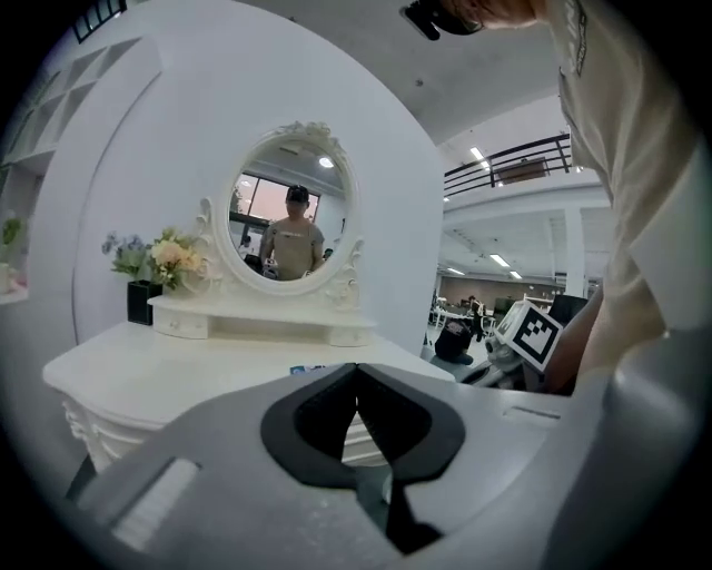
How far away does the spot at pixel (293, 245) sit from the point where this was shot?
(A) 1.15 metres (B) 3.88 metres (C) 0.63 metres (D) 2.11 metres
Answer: (C)
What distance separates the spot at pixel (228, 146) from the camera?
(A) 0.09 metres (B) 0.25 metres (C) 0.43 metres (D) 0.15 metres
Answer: (C)
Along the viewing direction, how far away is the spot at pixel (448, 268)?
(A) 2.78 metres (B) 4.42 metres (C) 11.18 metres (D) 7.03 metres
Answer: (B)
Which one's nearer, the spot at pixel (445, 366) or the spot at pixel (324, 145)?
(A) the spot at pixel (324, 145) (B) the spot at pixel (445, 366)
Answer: (A)
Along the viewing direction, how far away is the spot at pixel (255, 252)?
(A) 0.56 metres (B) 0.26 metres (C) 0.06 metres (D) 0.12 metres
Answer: (A)
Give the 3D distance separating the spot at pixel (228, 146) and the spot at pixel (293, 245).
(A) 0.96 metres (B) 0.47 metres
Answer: (B)
